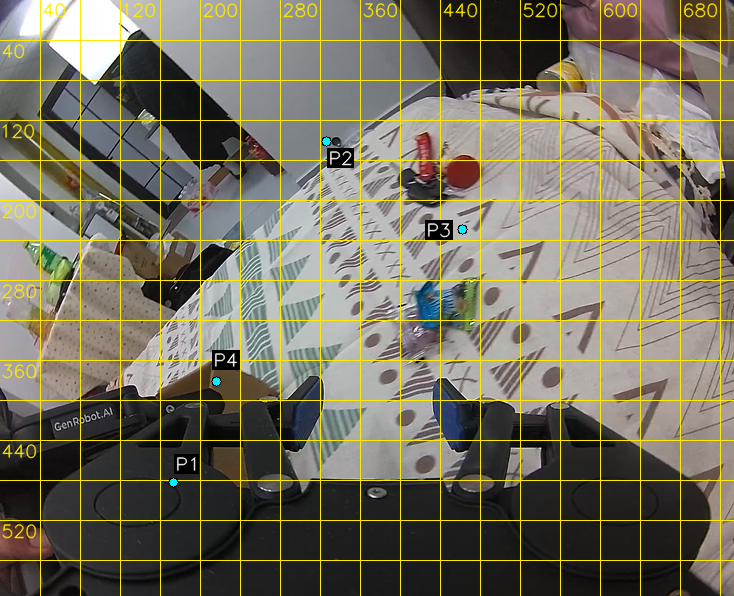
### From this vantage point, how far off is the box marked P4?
31.4 cm

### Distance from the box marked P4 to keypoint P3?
29.9 cm

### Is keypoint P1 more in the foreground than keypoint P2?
yes

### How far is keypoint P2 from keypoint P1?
160.9 cm

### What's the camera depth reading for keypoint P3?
34.8 cm

